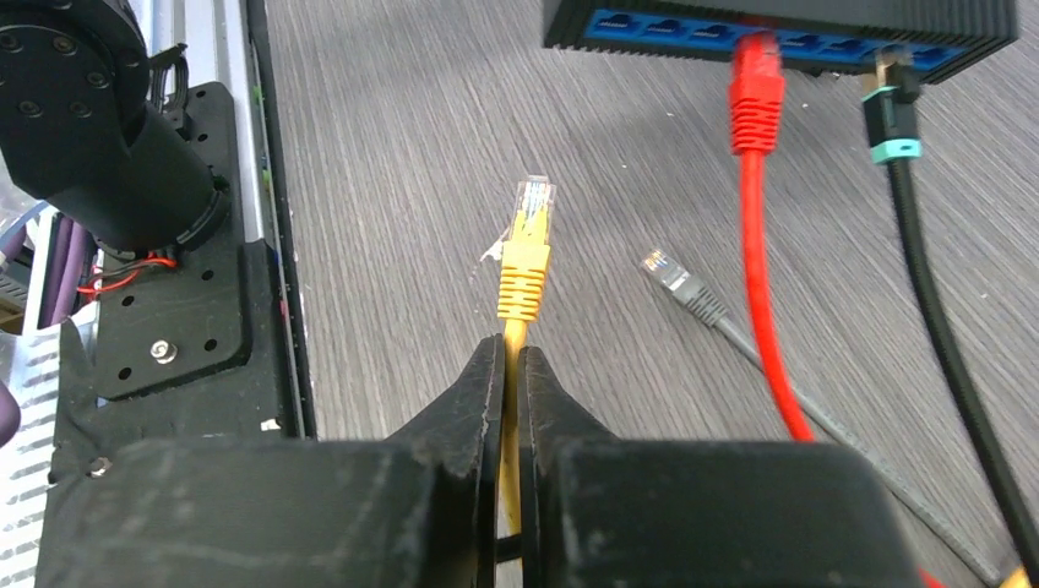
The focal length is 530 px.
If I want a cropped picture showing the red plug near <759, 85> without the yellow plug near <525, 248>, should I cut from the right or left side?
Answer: Left
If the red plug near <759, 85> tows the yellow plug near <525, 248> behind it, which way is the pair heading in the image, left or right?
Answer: Right
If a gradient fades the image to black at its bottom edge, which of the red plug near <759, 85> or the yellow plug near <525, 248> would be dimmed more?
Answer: The yellow plug
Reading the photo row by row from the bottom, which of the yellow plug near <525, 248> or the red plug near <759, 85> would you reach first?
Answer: The yellow plug
